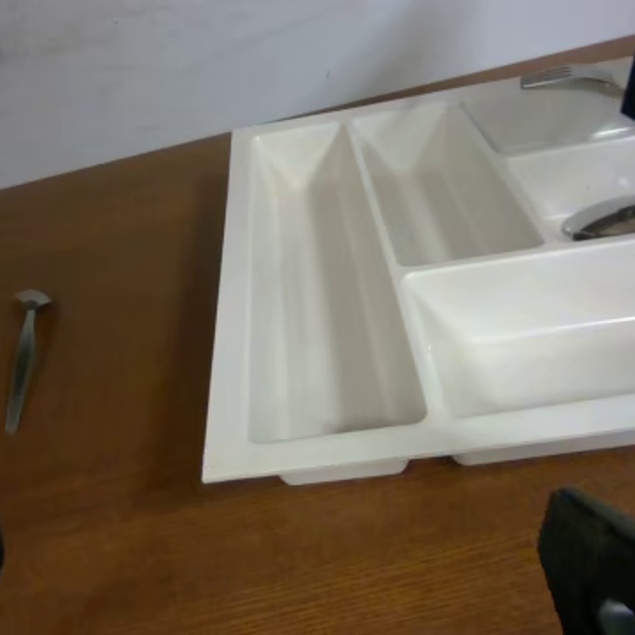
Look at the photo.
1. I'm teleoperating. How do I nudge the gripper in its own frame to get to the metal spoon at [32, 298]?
17.5 cm to the left, 9.6 cm down, 30.4 cm forward
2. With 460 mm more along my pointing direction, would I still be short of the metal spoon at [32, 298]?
no
